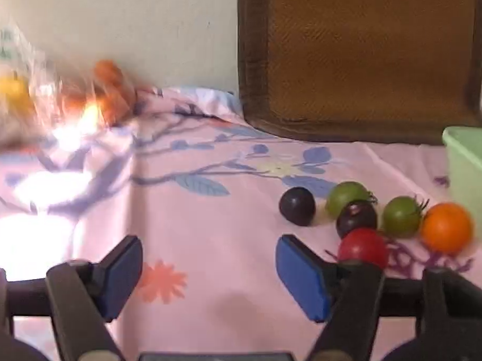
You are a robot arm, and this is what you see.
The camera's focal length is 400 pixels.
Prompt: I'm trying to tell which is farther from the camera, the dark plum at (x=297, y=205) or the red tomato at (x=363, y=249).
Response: The dark plum.

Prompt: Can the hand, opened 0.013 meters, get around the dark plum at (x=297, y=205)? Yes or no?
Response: No.

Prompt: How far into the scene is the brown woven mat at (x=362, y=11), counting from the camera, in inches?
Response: 17.6 inches.

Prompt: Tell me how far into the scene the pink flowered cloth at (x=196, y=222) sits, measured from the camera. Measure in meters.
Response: 0.242 meters.

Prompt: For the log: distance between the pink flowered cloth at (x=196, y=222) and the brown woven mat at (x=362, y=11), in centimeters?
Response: 35.8 centimeters.

